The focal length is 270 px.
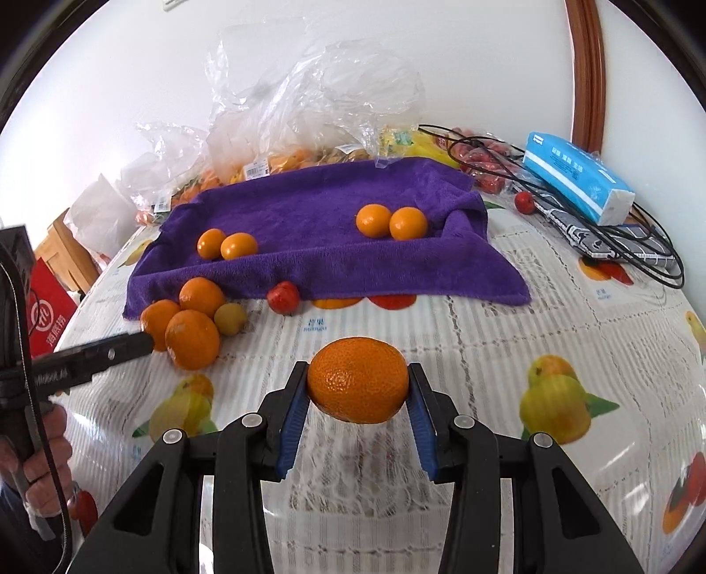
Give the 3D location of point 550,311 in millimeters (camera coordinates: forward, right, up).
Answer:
(168, 145, -8)

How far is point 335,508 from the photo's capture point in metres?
0.10

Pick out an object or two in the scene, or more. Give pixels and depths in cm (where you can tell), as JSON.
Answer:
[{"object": "blue tissue pack", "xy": [578, 177]}, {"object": "small red fruit", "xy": [283, 297], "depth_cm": 18.9}, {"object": "fruit-print tablecloth", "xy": [507, 345], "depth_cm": 15.7}, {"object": "small yellowish fruit", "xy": [230, 319], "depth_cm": 18.2}, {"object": "tangerine", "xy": [357, 380], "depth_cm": 9.2}, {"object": "patterned pouch", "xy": [587, 241], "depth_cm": 19.0}]

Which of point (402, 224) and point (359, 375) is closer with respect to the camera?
point (359, 375)

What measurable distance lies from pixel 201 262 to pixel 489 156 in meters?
0.39

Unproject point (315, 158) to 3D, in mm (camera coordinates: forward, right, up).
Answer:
(387, -68, 226)

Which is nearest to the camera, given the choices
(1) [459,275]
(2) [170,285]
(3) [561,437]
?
(3) [561,437]

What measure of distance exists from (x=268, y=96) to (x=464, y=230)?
0.31 metres

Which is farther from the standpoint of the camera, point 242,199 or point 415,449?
point 242,199

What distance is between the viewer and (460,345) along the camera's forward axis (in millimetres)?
164

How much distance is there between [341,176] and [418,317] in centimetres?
24.0

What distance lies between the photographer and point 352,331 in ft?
0.60

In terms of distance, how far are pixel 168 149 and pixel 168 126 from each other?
0.131 ft

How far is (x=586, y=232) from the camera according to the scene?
20.1 centimetres

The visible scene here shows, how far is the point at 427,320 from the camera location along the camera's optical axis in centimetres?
18.2

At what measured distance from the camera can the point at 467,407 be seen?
0.13 metres

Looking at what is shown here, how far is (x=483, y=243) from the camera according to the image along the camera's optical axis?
17.7 cm

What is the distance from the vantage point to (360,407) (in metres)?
0.09
